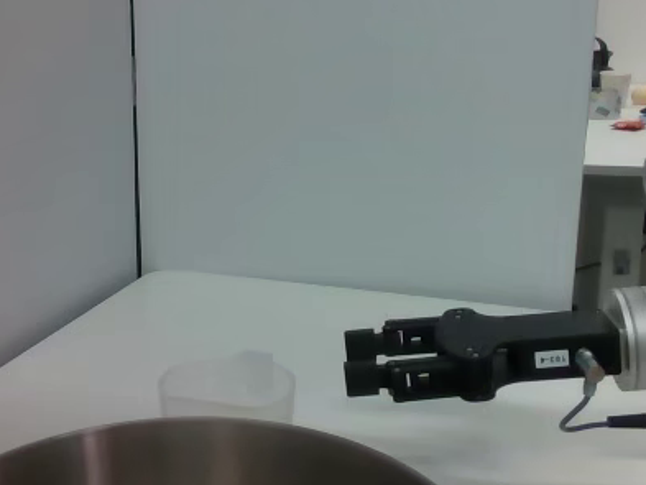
Guess how far the spot at pixel (615, 7) is from the lens. [meters] -> 2.477m
Distance of the cup at pixel (226, 388) from the lens? [meters] -> 0.533m
Would you say the spot at pixel (472, 240) or the spot at pixel (574, 318) is farther from the camera? -> The spot at pixel (472, 240)
Distance of the spot at pixel (165, 449) from the lens? [meters] -> 0.444m
Depth-wise, the spot at pixel (395, 286) or the spot at pixel (628, 306): which comes first? -> The spot at pixel (628, 306)
What depth does the camera see the spot at pixel (352, 431) at? [meters] -> 0.640m
